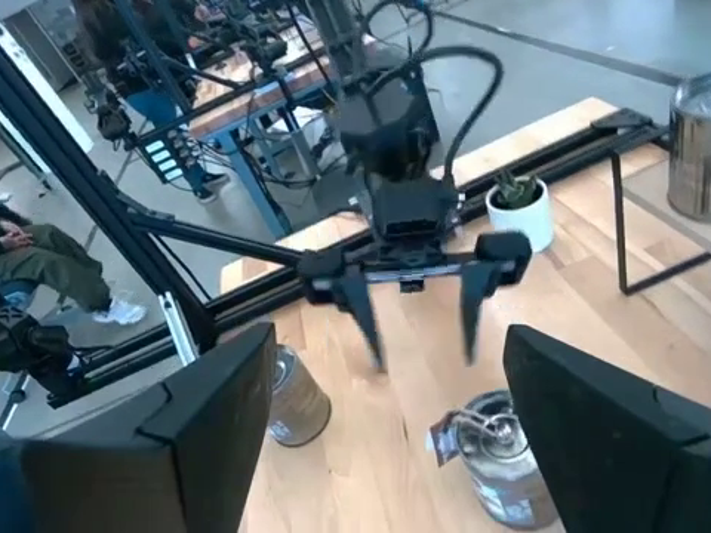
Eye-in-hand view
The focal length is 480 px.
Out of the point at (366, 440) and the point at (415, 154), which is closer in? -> The point at (415, 154)
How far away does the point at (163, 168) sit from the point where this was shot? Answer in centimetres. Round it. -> 195 centimetres
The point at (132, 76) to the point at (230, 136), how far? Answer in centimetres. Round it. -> 59 centimetres
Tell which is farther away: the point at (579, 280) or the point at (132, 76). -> The point at (132, 76)
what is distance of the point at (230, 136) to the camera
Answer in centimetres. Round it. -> 186 centimetres
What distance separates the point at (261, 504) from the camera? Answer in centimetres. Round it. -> 50 centimetres
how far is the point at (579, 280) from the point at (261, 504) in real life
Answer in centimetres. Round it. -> 43 centimetres
